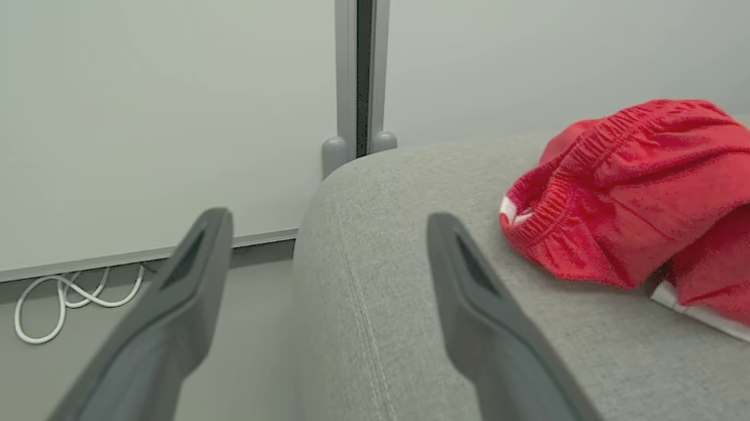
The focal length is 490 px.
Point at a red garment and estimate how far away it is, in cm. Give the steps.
Location: (658, 186)
Opposite edges: (670, 281), (716, 106)
Size in pixels = √((716 − 670)² + (281 − 106)²) = 181 px
True size ≈ 9.5 cm
Depth = focal length × true size / size in pixels = 490 × 9.5 / 181 = 25.7 cm
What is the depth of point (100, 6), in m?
0.593
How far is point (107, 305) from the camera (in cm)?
79.3
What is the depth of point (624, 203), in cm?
25.4
